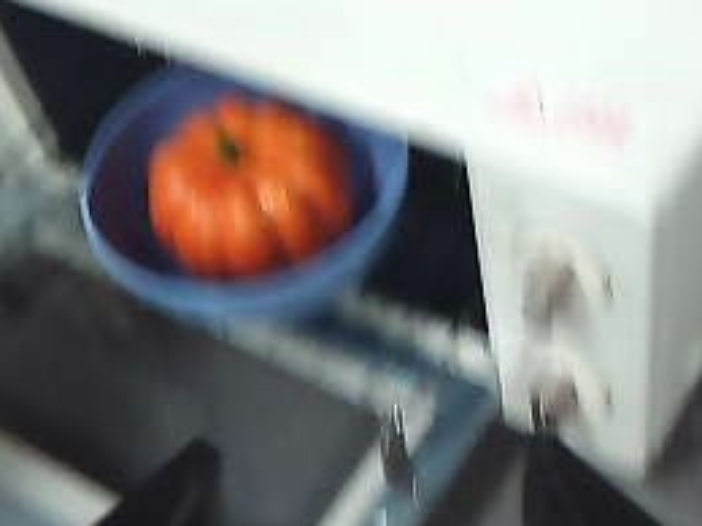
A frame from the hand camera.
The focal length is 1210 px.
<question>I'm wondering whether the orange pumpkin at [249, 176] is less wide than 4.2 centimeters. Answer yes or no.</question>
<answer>no</answer>
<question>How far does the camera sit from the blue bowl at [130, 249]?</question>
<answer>48.7 centimeters</answer>
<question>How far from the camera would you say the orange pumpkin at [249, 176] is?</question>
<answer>47.2 centimeters</answer>
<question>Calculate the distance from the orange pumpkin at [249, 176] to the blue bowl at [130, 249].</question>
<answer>5.9 centimeters</answer>
